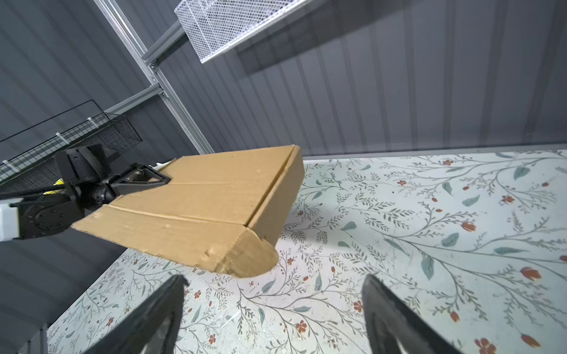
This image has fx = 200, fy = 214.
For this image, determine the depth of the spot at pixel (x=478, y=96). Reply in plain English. Roughly 367 mm from the viewpoint.
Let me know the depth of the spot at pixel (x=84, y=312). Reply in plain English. 552 mm from the camera.
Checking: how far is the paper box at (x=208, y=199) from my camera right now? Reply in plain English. The paper box at (x=208, y=199) sits about 247 mm away.
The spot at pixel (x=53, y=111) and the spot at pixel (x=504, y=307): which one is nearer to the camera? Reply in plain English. That would be the spot at pixel (x=504, y=307).
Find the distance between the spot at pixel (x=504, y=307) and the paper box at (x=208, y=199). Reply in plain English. Around 363 mm, point to point.
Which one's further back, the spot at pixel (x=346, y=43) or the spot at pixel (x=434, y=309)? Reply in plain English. The spot at pixel (x=346, y=43) is further.
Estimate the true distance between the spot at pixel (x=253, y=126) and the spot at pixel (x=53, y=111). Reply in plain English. Close to 603 mm.
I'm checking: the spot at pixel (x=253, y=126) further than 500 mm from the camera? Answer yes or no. yes
